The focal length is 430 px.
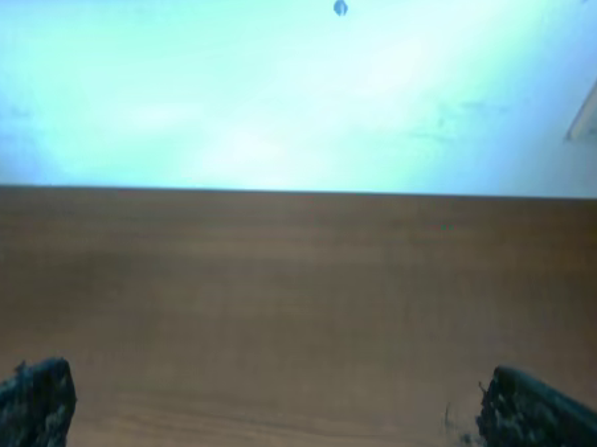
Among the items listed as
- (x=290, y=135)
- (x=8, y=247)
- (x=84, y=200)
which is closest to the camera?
(x=290, y=135)

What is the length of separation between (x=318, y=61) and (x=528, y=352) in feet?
1.60

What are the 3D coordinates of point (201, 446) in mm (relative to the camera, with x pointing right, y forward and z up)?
(-122, 534, -282)

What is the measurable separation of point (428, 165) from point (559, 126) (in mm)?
191

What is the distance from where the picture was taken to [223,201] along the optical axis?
789 mm

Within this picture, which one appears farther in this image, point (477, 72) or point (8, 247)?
point (8, 247)

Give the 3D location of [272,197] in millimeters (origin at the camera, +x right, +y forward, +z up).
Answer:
(-49, 788, 47)

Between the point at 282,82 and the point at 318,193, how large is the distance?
23.5cm

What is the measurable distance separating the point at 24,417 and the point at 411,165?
704mm

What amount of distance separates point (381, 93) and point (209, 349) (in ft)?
1.45

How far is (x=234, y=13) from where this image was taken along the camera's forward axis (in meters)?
0.54

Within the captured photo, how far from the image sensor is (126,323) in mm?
643

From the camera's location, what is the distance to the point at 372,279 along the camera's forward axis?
67.2 centimetres

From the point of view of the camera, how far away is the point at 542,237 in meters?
0.70

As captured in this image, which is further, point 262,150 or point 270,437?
point 262,150

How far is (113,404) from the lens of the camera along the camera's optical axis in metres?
0.57

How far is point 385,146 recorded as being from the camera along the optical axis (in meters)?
0.69

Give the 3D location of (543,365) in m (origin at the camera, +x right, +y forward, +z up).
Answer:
(0.326, 0.578, -0.190)

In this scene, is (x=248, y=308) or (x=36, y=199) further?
(x=36, y=199)

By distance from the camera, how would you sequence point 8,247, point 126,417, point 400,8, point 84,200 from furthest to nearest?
point 84,200 > point 8,247 > point 126,417 > point 400,8

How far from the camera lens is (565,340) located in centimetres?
59.9

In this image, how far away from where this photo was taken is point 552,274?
663 millimetres

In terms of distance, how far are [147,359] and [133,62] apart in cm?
42.6
